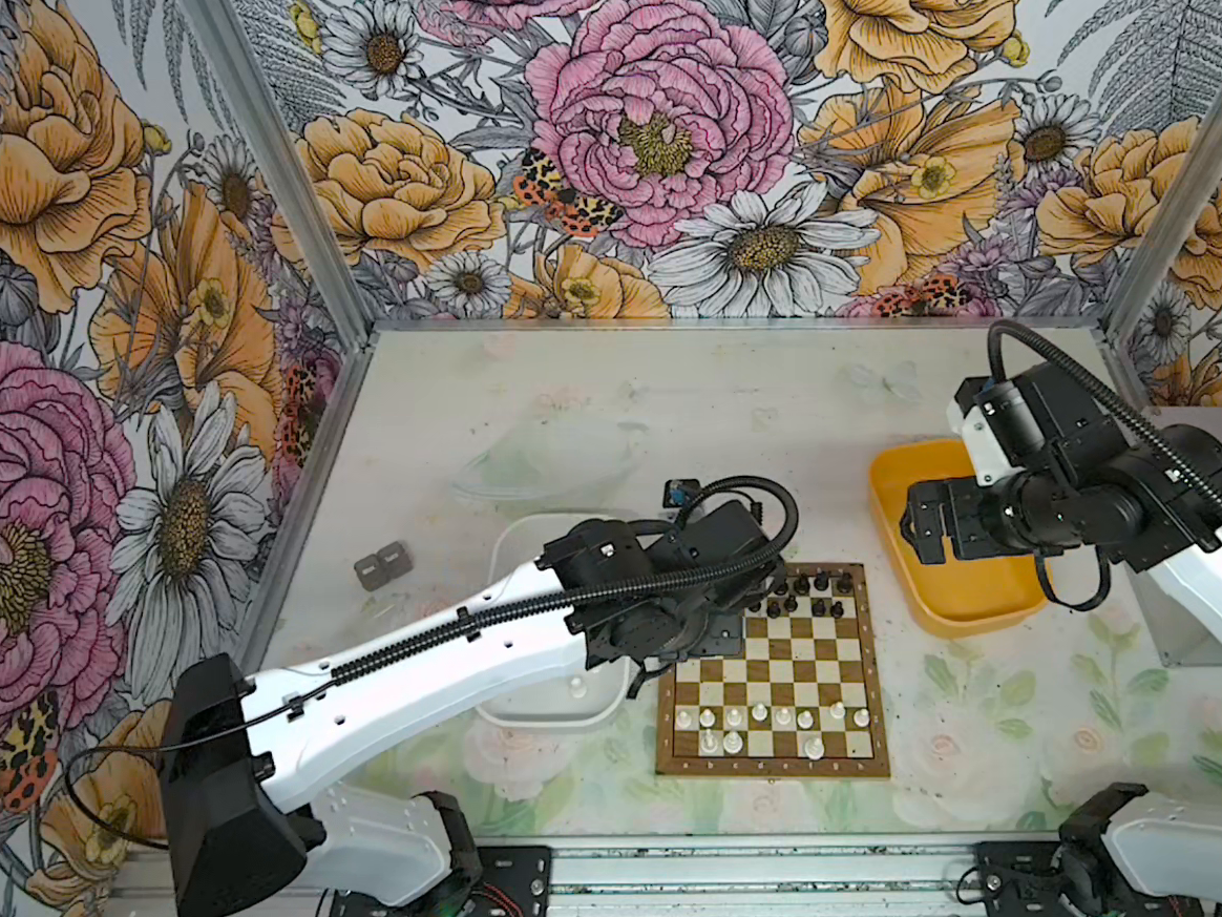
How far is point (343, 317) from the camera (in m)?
1.240
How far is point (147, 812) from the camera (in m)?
0.808
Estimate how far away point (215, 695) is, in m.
0.420
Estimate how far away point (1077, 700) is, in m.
0.878
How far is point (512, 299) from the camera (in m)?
1.268
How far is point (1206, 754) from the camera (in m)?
0.837
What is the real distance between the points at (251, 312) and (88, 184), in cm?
28.7
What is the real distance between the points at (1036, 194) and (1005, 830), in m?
0.804
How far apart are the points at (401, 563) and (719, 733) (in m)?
0.435
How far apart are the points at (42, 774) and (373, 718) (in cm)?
48.3
